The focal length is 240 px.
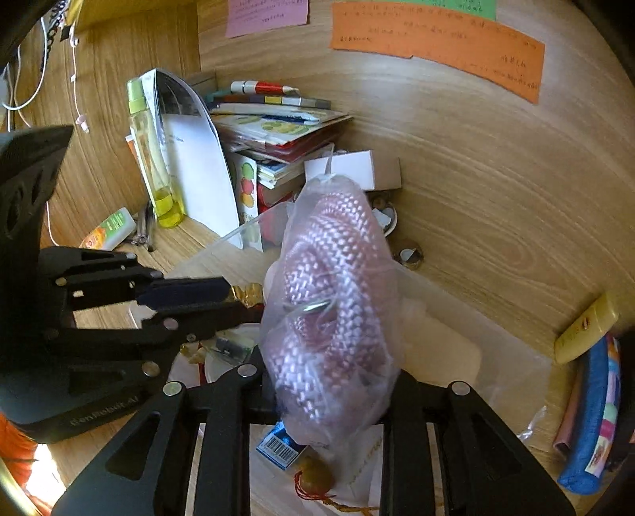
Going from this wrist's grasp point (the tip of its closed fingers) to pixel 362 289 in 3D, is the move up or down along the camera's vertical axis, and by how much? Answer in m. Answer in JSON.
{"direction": "up", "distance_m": 0.029}

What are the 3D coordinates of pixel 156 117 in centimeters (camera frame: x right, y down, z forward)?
(-11.8, -11.0, 13.2)

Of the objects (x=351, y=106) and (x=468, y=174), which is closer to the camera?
(x=468, y=174)

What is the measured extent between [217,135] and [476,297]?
0.311 metres

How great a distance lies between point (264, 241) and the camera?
21.5 centimetres

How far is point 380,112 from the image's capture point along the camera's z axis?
0.677 ft

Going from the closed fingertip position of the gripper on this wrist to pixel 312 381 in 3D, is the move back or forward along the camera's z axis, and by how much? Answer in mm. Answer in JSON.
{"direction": "back", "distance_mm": 66}

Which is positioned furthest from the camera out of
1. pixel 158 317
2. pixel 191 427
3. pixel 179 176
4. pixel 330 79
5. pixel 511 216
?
pixel 179 176

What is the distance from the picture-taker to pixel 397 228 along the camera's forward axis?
0.901 ft

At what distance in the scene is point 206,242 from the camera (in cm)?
28.7

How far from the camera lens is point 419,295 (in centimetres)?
15.5

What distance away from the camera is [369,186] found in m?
0.189

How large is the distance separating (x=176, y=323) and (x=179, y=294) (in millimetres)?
31

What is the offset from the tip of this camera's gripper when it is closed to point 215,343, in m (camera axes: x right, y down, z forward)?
(-0.063, 0.014, 0.012)

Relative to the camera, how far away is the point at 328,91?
22.2cm

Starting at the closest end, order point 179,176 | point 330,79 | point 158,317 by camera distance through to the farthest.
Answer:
point 158,317
point 330,79
point 179,176

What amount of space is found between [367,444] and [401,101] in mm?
275

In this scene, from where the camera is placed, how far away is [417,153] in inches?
8.28

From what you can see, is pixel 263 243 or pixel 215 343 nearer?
pixel 215 343

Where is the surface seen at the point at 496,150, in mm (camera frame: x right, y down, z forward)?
(163, -101, 156)

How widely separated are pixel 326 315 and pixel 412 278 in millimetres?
102

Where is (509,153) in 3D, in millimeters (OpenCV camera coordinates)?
(173, -98, 148)

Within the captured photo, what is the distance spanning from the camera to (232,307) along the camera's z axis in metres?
0.131

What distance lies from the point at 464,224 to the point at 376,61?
18.8cm

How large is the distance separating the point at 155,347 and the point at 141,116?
26.9 centimetres

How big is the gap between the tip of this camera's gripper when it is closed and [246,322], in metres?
0.041

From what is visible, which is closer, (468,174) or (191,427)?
(191,427)
